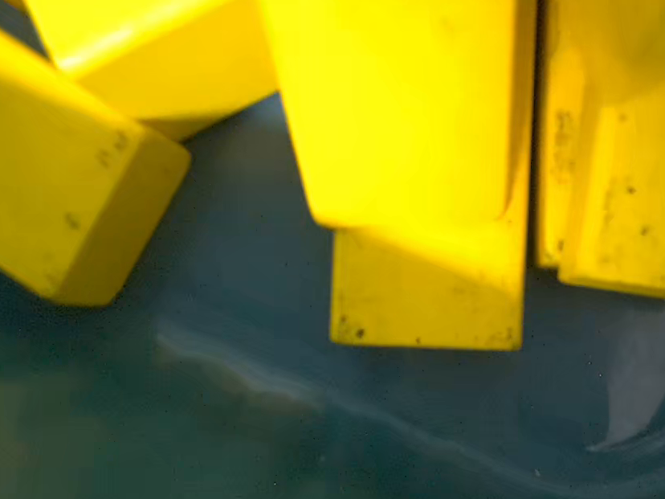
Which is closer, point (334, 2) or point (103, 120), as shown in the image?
point (334, 2)

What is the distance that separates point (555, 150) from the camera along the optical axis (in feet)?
0.250

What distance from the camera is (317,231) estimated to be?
98mm

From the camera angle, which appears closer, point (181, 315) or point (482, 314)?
point (482, 314)

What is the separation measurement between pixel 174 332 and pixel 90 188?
2.5cm

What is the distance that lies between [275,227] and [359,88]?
0.112 feet

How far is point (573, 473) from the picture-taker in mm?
88

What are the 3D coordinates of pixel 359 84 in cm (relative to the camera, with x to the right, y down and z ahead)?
(0.4, -1.9, 7.2)

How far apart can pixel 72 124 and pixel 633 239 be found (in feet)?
0.272

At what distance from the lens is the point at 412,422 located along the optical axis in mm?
91

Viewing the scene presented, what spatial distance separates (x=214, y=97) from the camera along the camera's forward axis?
0.095 metres

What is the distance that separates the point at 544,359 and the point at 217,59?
69 millimetres

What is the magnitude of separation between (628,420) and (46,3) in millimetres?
105

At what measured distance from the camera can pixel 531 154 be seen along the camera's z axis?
0.085 metres

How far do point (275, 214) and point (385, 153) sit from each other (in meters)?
0.030

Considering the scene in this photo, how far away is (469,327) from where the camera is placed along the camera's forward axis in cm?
8.0

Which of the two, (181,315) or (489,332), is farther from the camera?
(181,315)

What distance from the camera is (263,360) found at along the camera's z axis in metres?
0.096

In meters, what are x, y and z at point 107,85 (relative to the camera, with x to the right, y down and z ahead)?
(-0.029, -0.020, 0.084)

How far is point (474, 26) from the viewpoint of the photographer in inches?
2.61

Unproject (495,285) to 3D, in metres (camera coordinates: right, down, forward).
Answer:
(0.025, 0.005, 0.080)
